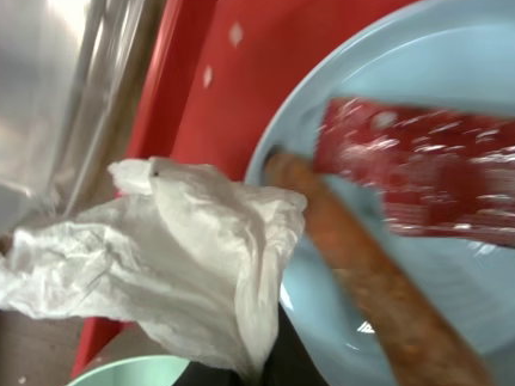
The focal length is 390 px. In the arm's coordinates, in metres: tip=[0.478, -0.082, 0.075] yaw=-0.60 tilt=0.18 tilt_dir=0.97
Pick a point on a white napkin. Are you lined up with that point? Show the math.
White napkin: at (166, 261)
Spot straight below the gripper: (254, 219)
Gap right in the image ≈ -0.019 m
Gap up in the image ≈ 0.019 m (as if seen from straight overhead; perspective puts the point's pixel below the landing spot)
Image right, in the arm's axes = (cos(yaw), sin(yaw)) = (cos(-0.60), sin(-0.60)) = (0.825, -0.565)
Image up, in the arm's axes = (-sin(yaw), cos(yaw)) = (0.565, 0.825)
Move = gap right * image right + gap up * image up = -0.019 * (0.825, -0.565) + 0.019 * (0.565, 0.825) = (-0.005, 0.026) m
Target = tip + move = (0.478, -0.082) + (-0.005, 0.026) = (0.473, -0.056) m
Length of the move = sqrt((-0.005)^2 + 0.026^2) = 0.026 m
Lined up (within 0.02 m)? 0.026 >= 0.02, so no
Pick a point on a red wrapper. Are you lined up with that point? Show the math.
Red wrapper: at (496, 179)
Spot straight below the gripper: (254, 219)
Gap right in the image ≈ 0.091 m
Gap up in the image ≈ 0.020 m
Image right, in the arm's axes = (cos(yaw), sin(yaw)) = (cos(-0.60), sin(-0.60)) = (0.825, -0.565)
Image up, in the arm's axes = (-sin(yaw), cos(yaw)) = (0.565, 0.825)
Move = gap right * image right + gap up * image up = 0.091 * (0.825, -0.565) + 0.020 * (0.565, 0.825) = (0.086, -0.035) m
Target = tip + move = (0.478, -0.082) + (0.086, -0.035) = (0.564, -0.117) m
Length of the move = sqrt(0.086^2 + (-0.035)^2) = 0.093 m
Lined up (within 0.02 m)? 0.093 >= 0.02, so no
